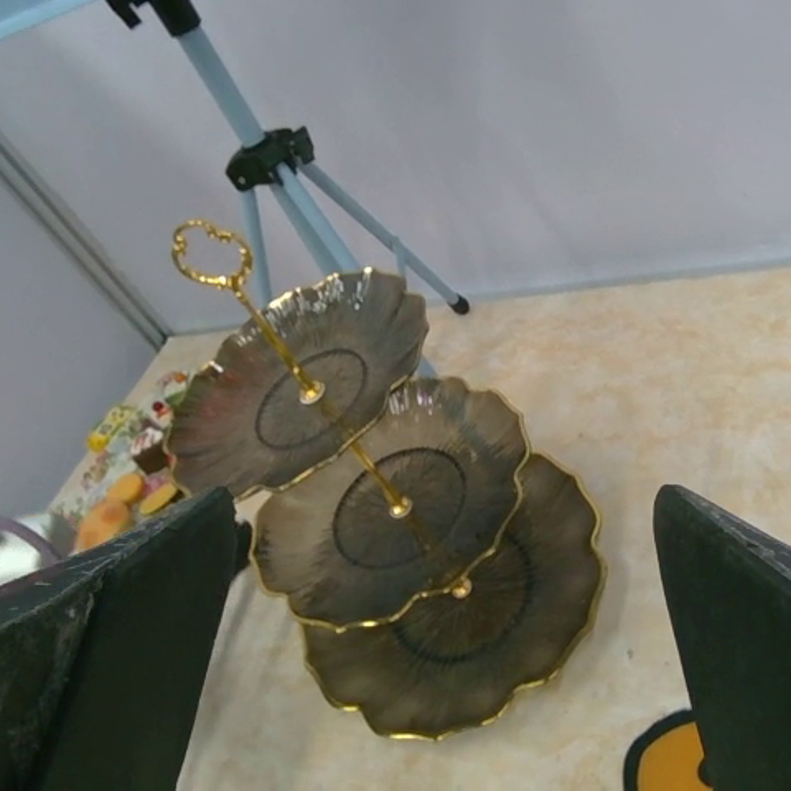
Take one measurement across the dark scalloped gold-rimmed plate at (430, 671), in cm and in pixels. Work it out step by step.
Actual size: about 22.1 cm
Edge pixels: (351, 709), (598, 524)
Apparent size = sqrt((598 - 351)^2 + (709 - 524)^2) = 309 px
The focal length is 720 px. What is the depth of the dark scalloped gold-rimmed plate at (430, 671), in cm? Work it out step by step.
Distance from the camera = focal length * actual size / apparent size = 720 * 22.1 / 309 = 51.5 cm
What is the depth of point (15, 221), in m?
0.90
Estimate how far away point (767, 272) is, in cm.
69.1
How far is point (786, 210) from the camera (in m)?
0.68
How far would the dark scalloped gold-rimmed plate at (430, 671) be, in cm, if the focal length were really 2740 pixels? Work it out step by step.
Distance from the camera = focal length * actual size / apparent size = 2740 * 22.1 / 309 = 196.0 cm
